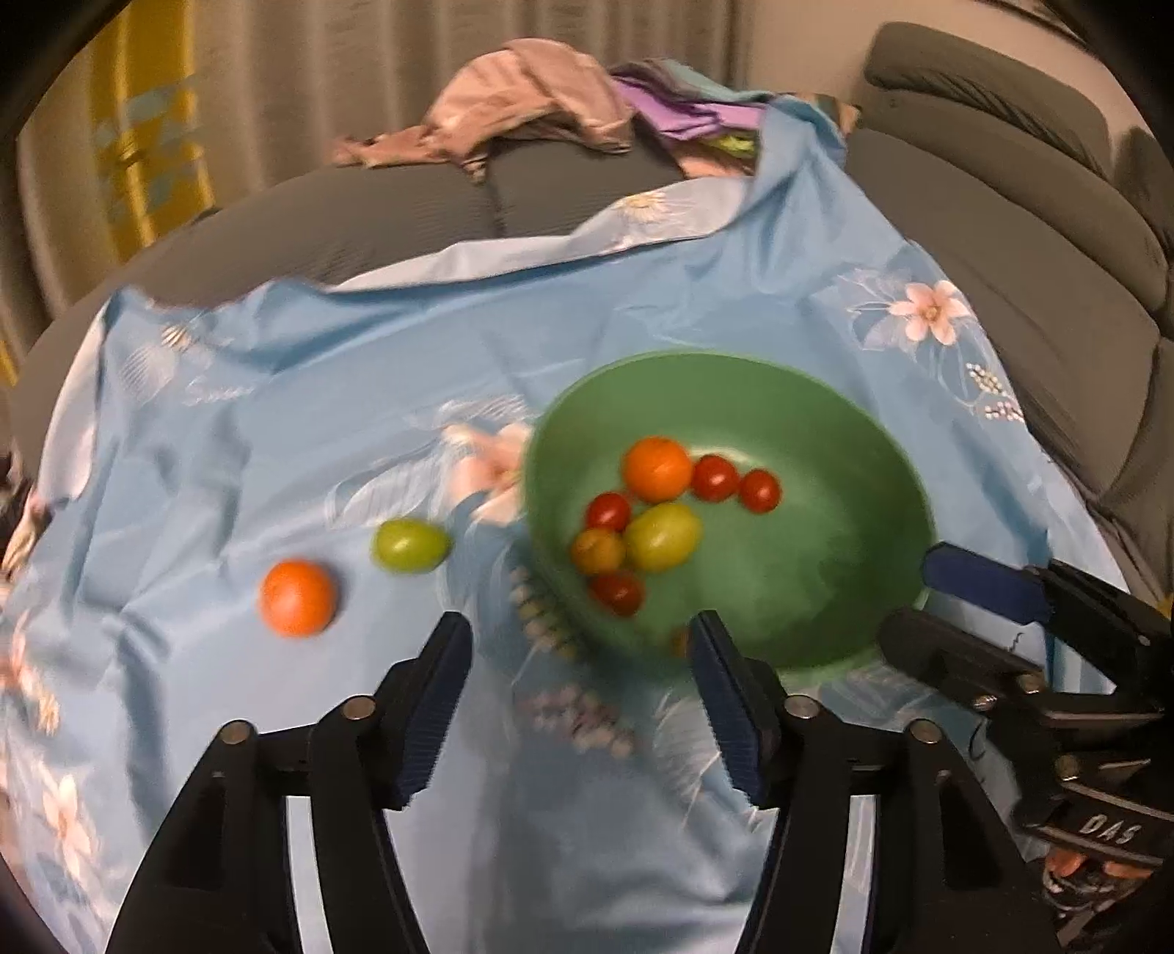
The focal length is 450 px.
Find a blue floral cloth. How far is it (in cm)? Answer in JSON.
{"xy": [263, 428], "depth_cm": 33.6}
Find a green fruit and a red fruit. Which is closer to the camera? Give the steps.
Green fruit: at (662, 538), depth ≈ 23.3 cm
Red fruit: at (715, 478), depth ≈ 26.9 cm
Comparison: 23.3 < 26.9
Closer: green fruit
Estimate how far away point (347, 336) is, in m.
0.43
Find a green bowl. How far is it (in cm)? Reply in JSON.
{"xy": [800, 581], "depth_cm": 24.4}
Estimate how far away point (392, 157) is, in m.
0.39
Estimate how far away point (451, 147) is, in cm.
39.7
